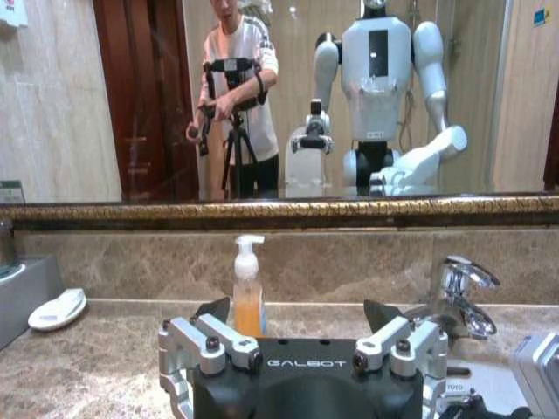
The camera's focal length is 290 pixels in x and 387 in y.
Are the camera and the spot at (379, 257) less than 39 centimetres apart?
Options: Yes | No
No
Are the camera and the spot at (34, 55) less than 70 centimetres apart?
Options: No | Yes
No
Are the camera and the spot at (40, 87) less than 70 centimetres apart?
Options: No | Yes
No
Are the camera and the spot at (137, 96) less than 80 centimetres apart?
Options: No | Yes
No
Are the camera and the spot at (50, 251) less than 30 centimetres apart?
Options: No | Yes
No
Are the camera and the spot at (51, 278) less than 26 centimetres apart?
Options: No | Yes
No
